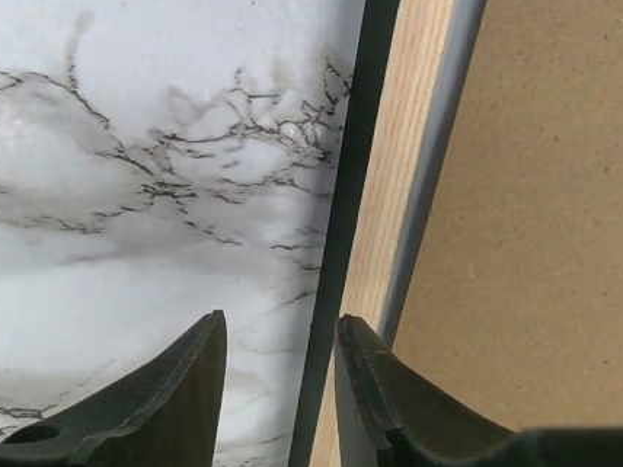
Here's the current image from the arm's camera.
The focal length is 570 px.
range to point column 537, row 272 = 205 millimeters
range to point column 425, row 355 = 221 millimeters
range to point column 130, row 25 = 140 millimeters
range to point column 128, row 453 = 65 millimeters
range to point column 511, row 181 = 189 millimeters
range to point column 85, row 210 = 158 millimeters
